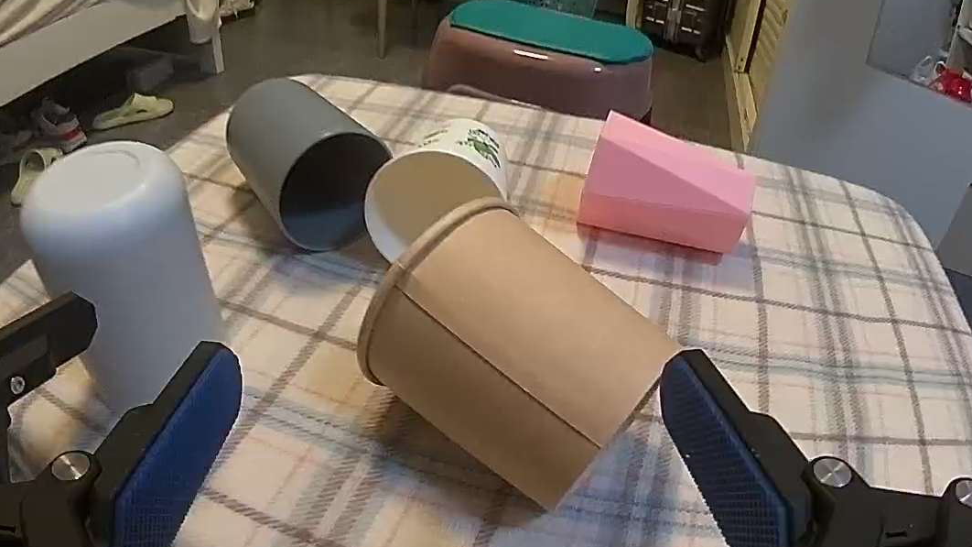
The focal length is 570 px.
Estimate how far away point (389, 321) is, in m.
0.18
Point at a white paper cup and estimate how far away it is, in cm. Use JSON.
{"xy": [455, 168], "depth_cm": 26.2}
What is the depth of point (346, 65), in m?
1.89
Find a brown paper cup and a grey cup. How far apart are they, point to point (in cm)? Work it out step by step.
Brown paper cup: pixel (486, 329), depth ~ 16.9 cm
Grey cup: pixel (328, 171), depth ~ 32.5 cm
Offset across the image ~ 9.9 cm
Depth offset = 32.5 - 16.9 = 15.6 cm
Straight-line distance = sqrt(offset across the image**2 + depth offset**2) = sqrt(9.9**2 + 15.6**2) = 18.5 cm
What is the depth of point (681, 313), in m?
0.27
